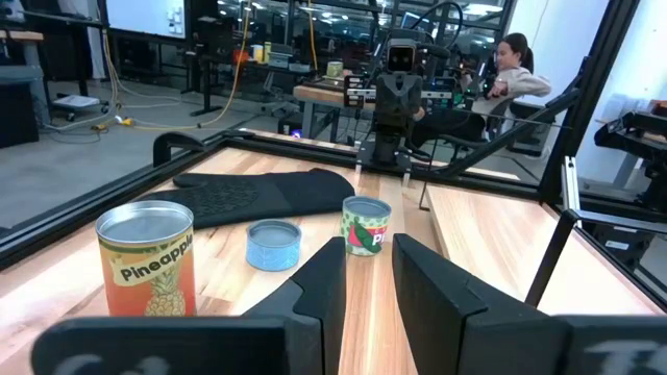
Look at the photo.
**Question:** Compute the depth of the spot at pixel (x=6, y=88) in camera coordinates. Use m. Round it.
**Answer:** 2.52 m

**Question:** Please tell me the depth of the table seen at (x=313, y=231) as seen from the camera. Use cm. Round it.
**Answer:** 48 cm

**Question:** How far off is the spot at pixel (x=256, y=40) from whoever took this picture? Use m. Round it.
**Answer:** 3.50 m

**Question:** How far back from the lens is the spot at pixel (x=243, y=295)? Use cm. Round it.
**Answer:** 34 cm

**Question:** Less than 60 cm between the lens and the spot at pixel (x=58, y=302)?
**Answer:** yes

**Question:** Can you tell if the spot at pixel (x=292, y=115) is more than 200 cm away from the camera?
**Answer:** yes

